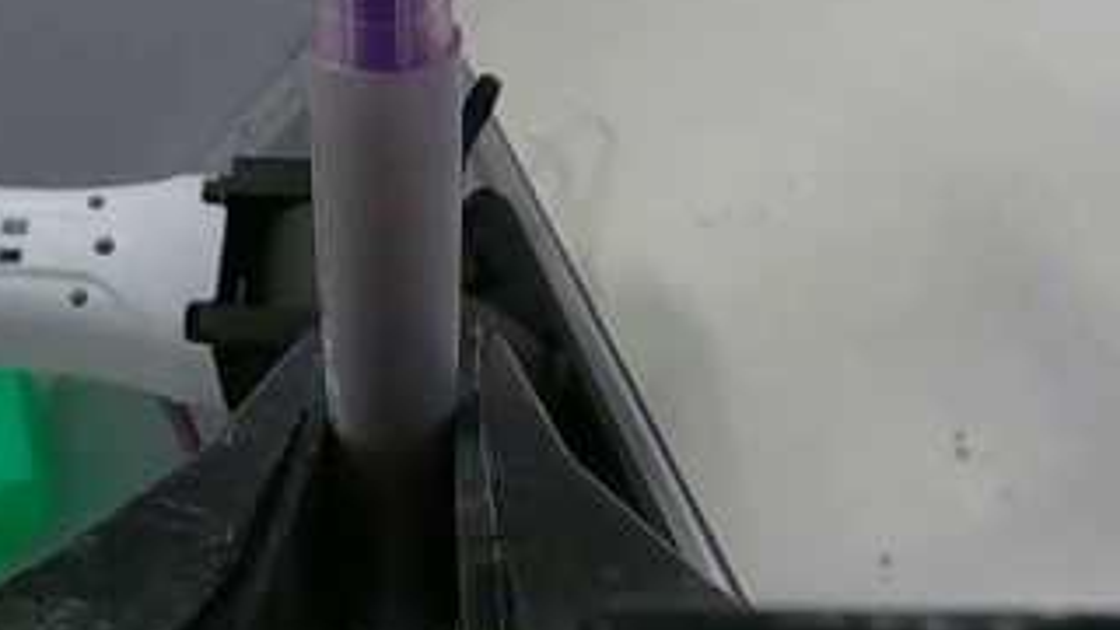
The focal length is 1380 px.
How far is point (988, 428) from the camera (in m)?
0.404
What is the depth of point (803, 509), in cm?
43.7
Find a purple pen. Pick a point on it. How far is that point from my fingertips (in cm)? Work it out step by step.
Where the fingertips would meet: pixel (402, 364), depth ≈ 14.9 cm
Purple pen: pixel (390, 43), depth ≈ 9.4 cm
Forward = object depth − fingertip depth = 9.4 − 14.9 = -5.5 cm
Right of the fingertips ≈ 0.1 cm
Down from the fingertips ≈ -2.9 cm
Distance = √(forward² + right² + down²) = √((-5.5)² + 0.1² + (-2.9)²) = 6.2 cm
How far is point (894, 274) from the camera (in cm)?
44.7
